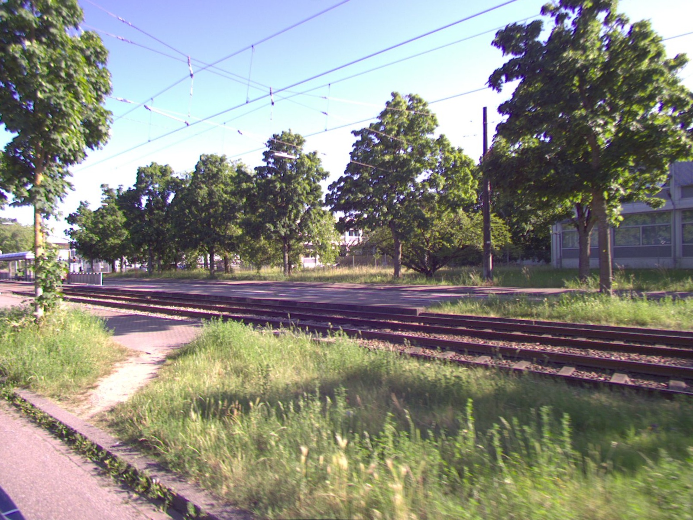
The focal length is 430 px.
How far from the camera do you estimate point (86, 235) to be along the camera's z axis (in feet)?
214

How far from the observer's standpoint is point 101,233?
6216 cm

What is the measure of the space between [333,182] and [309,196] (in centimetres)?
727

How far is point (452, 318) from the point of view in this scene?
1260 cm

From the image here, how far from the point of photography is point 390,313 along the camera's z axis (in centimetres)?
1371

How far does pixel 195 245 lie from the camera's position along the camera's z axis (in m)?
44.6

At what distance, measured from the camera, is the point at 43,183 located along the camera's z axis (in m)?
7.65

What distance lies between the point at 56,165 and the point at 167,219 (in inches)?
1921

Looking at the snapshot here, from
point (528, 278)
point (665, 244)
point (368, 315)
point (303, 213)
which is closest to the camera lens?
point (368, 315)

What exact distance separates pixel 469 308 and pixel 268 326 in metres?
5.87

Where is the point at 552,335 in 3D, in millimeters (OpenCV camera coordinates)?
(4602, 1659, 10074)

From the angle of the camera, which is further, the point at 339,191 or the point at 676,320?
the point at 339,191

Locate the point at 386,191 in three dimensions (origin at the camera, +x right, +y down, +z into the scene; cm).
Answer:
(252, -430, 2797)

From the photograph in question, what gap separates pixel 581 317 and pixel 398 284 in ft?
60.2

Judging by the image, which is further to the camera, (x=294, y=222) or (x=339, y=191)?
(x=294, y=222)

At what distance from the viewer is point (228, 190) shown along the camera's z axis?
44.9 meters

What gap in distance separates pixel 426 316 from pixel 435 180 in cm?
1692

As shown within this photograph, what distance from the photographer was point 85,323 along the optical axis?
852 centimetres

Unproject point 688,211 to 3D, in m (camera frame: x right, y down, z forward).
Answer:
(24.09, -3.33, 32.21)

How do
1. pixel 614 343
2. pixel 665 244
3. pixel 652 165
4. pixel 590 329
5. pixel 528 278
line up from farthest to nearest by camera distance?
pixel 665 244 → pixel 528 278 → pixel 652 165 → pixel 590 329 → pixel 614 343

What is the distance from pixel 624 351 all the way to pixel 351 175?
24.0 metres

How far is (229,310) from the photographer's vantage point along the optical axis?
50.2 ft

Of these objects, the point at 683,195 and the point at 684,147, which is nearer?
the point at 684,147
